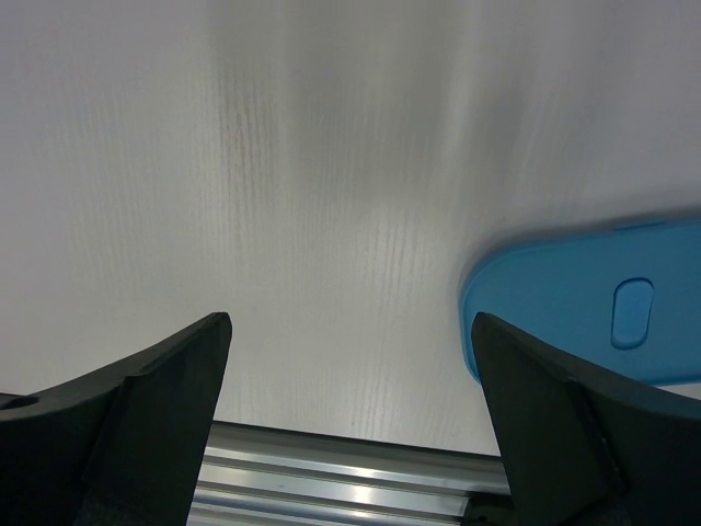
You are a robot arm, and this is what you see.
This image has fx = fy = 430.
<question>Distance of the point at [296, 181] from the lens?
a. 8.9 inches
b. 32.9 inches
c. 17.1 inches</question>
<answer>a</answer>
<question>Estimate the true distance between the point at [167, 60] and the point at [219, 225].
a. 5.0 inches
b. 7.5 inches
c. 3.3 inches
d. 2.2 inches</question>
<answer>c</answer>
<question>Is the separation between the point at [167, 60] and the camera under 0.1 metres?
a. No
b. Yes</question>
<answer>a</answer>
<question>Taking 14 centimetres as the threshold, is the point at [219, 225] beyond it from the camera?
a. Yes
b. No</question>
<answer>a</answer>
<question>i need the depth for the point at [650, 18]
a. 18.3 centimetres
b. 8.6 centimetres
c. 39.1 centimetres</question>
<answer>a</answer>
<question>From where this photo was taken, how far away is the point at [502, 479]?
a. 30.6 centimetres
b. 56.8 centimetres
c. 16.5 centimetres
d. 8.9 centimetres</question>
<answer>a</answer>
